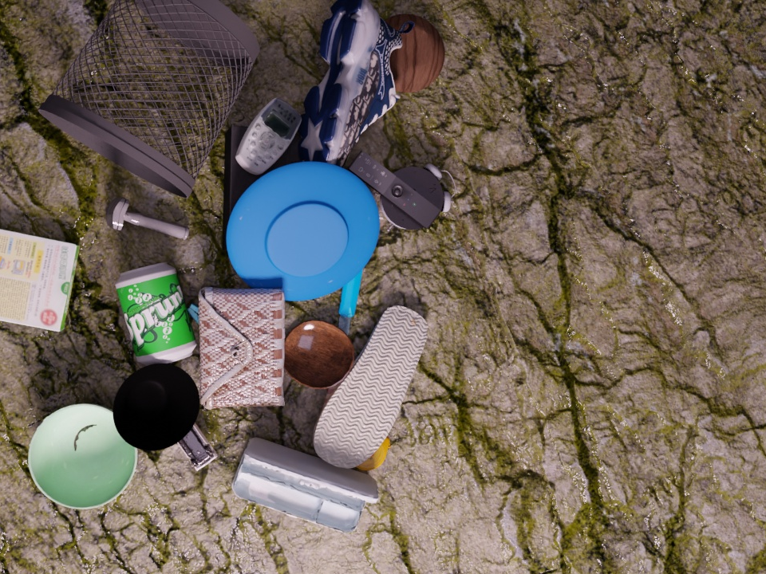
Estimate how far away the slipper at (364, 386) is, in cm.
111.6
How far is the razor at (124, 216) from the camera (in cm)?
106.9
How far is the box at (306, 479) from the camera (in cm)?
108.9
